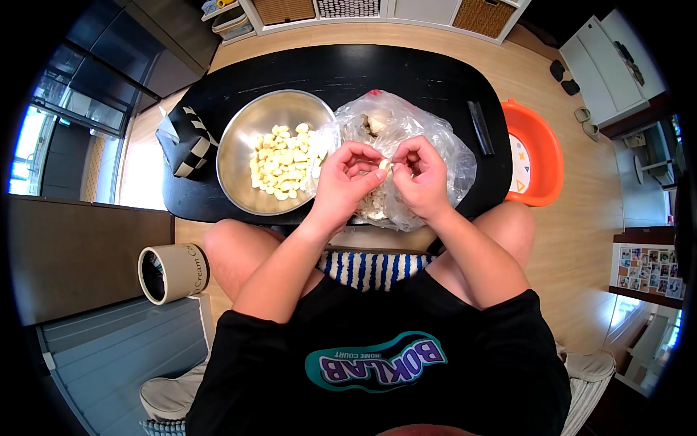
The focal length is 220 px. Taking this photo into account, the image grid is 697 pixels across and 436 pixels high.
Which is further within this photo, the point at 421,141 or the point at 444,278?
the point at 444,278

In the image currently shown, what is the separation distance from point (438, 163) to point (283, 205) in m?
0.31

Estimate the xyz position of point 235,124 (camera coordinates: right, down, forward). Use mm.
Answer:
(-236, -209, 379)

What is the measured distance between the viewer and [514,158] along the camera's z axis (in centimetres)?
63.1

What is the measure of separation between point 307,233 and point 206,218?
1.125ft

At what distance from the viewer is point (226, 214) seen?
0.45 m

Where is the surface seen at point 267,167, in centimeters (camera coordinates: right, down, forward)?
(-17.5, -12.3, 43.4)

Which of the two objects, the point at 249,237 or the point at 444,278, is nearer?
the point at 249,237

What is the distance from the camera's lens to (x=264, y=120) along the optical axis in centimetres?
42.1

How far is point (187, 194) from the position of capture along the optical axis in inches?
18.33

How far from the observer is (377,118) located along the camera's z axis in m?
0.39

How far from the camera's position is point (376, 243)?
0.86m

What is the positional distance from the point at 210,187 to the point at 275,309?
356mm

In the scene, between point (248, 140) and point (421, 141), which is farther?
point (248, 140)

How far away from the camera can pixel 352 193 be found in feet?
0.91

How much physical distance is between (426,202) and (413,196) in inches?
0.76

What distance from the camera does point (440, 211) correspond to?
28.1cm

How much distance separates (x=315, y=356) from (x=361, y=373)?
2.51 inches

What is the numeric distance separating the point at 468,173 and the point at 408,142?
0.19 m

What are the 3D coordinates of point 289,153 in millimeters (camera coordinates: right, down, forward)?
(-127, -150, 431)

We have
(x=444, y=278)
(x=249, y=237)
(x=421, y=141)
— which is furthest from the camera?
(x=444, y=278)

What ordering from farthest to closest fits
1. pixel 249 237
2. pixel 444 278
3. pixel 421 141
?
pixel 444 278
pixel 249 237
pixel 421 141

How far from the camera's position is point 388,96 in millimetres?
370
